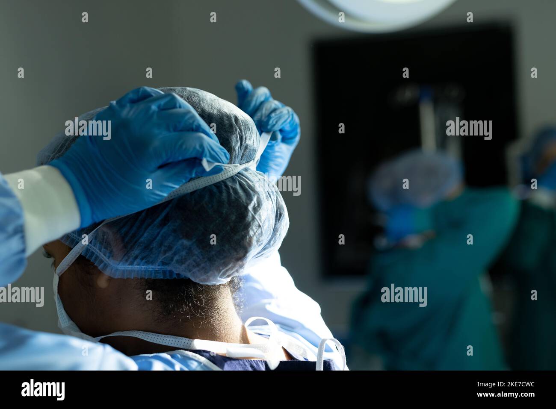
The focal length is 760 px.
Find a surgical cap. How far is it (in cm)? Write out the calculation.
Location: (193, 216)
Edge pixels: (86, 256), (268, 183)
Apparent size = √((268 − 86)² + (256 − 183)²) = 196 px
Physical size ≈ 22.0 cm
Distance from the camera = focal length × physical size ÷ apparent size = 760 × 22.0 ÷ 196 = 85.3 cm
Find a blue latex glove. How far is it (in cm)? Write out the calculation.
Location: (139, 155)
Edge pixels: (74, 190), (202, 120)
Apparent size = √((202 − 74)² + (190 − 120)²) = 146 px
Physical size ≈ 14.3 cm
Distance from the camera = focal length × physical size ÷ apparent size = 760 × 14.3 ÷ 146 = 74.4 cm
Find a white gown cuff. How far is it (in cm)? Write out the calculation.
Location: (44, 205)
Edge pixels: (34, 168), (54, 239)
Apparent size = √((54 − 34)² + (239 − 168)²) = 74 px
Physical size ≈ 6.9 cm
Distance from the camera = focal length × physical size ÷ apparent size = 760 × 6.9 ÷ 74 = 70.9 cm
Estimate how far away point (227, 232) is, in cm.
84.6
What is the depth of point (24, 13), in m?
1.251
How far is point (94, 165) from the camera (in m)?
0.745
